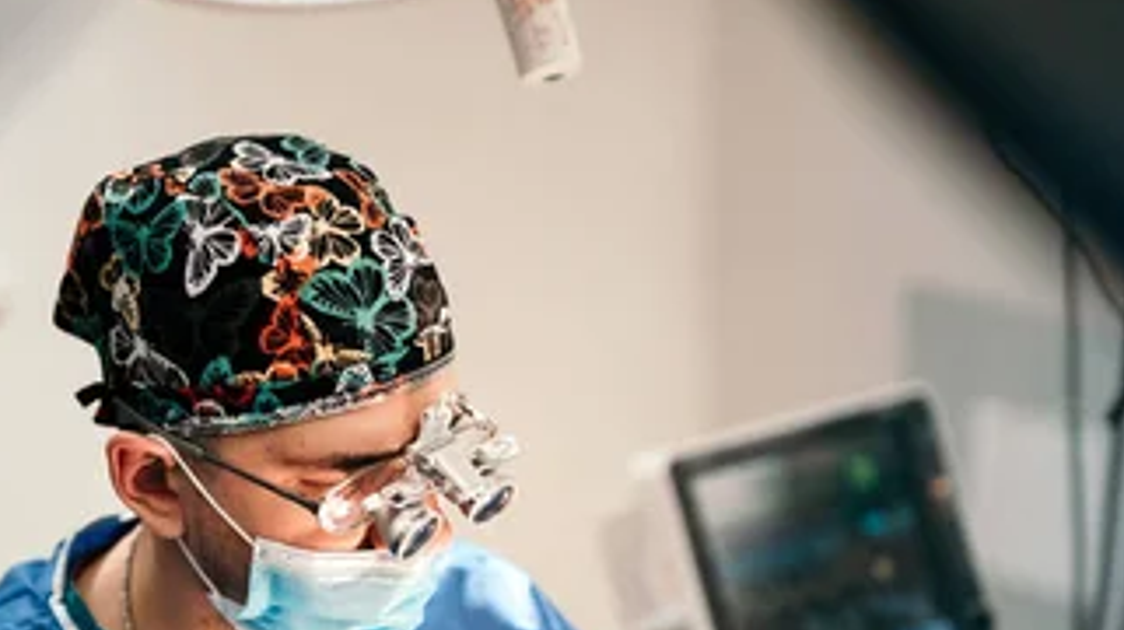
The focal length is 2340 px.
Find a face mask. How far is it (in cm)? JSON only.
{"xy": [323, 596], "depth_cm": 139.9}
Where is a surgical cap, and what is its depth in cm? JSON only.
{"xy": [250, 288], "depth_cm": 133.1}
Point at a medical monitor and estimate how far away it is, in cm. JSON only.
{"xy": [810, 565], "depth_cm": 198.4}
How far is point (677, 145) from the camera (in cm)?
226.9
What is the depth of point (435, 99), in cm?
208.5
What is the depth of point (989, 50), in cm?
82.5
